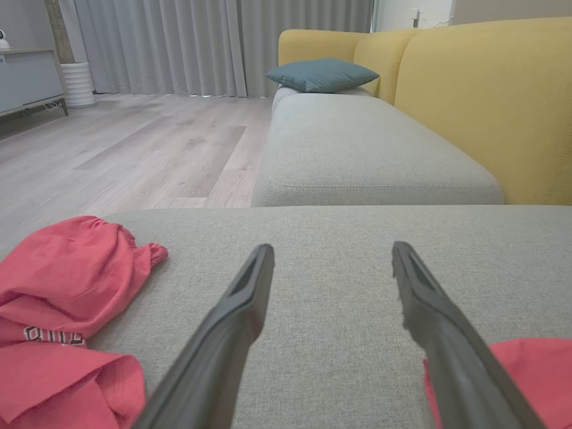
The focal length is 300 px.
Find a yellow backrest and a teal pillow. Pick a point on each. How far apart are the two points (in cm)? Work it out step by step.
Yellow backrest: at (565, 96), depth ≈ 56.5 cm
Teal pillow: at (327, 75), depth ≈ 157.7 cm
Offset in the image plane ≈ 72.4 cm
Depth offset = 157.7 - 56.5 = 101.2 cm
Straight-line distance = √(offset in the image plane² + depth offset²) = √(72.4² + 101.2²) = 124.4 cm
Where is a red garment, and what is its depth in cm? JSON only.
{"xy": [32, 384], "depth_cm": 17.5}
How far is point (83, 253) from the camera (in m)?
0.260
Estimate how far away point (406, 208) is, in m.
0.461
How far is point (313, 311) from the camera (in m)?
0.260
